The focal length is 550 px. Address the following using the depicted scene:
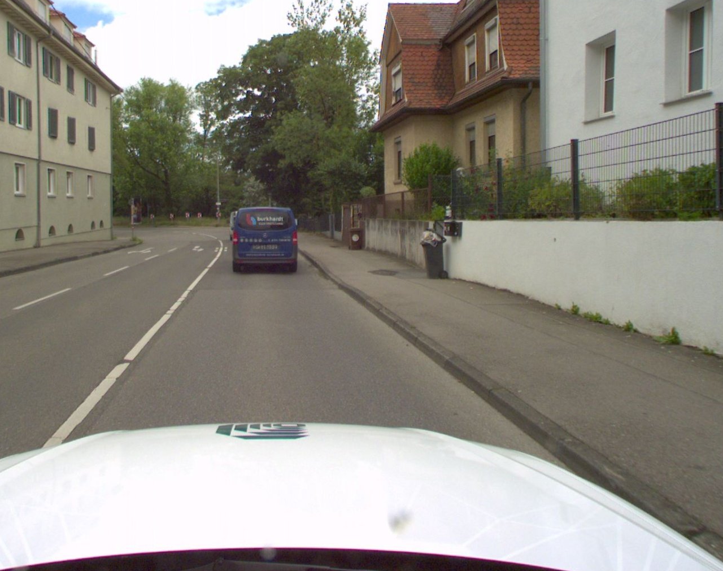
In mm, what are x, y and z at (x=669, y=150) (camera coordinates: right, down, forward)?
(4171, -1912, 8460)

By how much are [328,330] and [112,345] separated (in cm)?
281

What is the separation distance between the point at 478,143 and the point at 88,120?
968 inches

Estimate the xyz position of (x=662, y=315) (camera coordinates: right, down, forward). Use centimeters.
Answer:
(321, 27, 690)

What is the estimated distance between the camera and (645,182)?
25.7ft

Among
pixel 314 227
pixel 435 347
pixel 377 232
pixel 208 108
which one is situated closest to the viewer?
pixel 435 347

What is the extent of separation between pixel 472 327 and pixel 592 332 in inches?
51.0

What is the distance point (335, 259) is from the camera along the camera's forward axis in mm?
17341

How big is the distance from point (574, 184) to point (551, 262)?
6.67 feet

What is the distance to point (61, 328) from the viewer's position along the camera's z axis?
714 centimetres

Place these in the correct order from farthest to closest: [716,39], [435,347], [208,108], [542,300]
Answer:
[208,108], [542,300], [716,39], [435,347]

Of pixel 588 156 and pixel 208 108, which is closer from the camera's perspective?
pixel 588 156

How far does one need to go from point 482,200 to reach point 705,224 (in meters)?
6.09

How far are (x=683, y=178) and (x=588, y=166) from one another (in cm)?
301

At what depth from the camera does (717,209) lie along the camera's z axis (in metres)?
7.17

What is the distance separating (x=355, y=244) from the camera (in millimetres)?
23439

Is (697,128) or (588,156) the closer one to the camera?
(697,128)

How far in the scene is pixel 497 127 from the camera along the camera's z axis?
17.0 meters

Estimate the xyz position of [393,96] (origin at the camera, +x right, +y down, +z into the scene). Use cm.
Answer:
(124, -777, 2269)

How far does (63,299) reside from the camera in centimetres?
969

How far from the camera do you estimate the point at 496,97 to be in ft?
55.1

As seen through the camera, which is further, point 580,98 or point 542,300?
point 580,98

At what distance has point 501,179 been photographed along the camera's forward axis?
11.2 m
